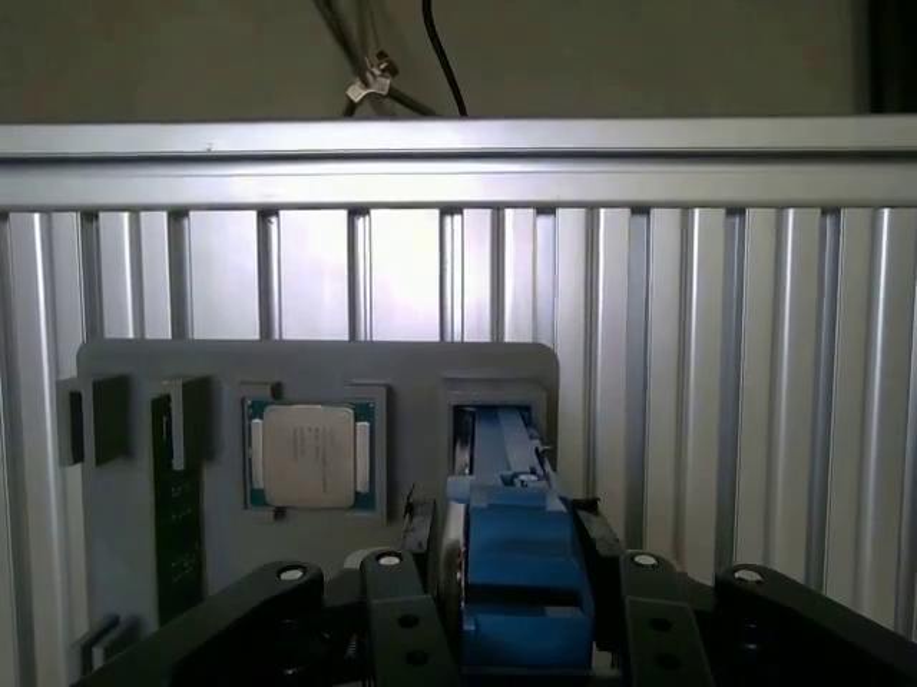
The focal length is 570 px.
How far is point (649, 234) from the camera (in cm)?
24.0
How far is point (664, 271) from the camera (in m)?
0.24
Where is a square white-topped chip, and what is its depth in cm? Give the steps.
Pixel: (310, 440)
Endpoints: (308, 405), (308, 507)
Size in pixels = 507 - 405 = 102 px
Actual size: about 4.1 cm
Depth = focal length * actual size / size in pixels = 570 * 4.1 / 102 = 22.9 cm
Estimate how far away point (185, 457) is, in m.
0.22
